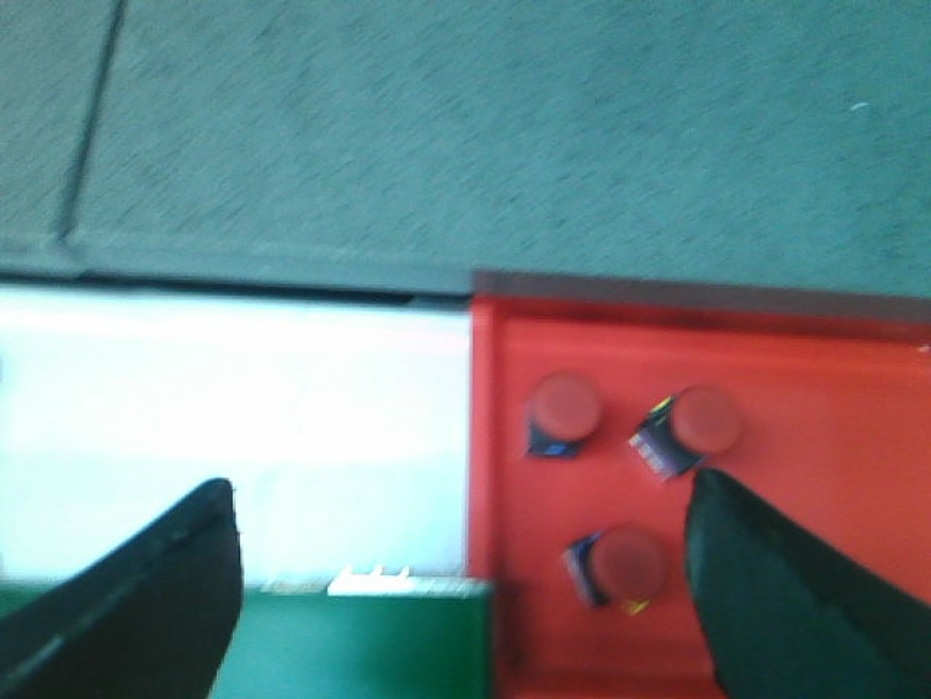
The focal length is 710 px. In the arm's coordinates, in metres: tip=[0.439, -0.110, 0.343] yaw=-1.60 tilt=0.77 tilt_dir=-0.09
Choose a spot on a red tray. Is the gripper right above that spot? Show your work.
Red tray: pixel (851, 474)
Where the gripper would land: (451, 608)
Offset right in the image ≈ 0.250 m
Offset up in the image ≈ 0.078 m
Image right, in the arm's axes = (cos(yaw), sin(yaw)) = (cos(-1.60), sin(-1.60)) = (-0.029, -1.000)
Image up, in the arm's axes = (-sin(yaw), cos(yaw)) = (1.000, -0.029)
Move = offset right × image right + offset up × image up = 0.250 × (-0.029, -1.000) + 0.078 × (1.000, -0.029) = (0.071, -0.252) m
Goal = tip + move = (0.439, -0.110) + (0.071, -0.252) = (0.510, -0.362) m
Length of the move = √(0.071² + (-0.252)²) = 0.262 m
Lined up (within 0.02 m)? 0.262 ≥ 0.02, so no
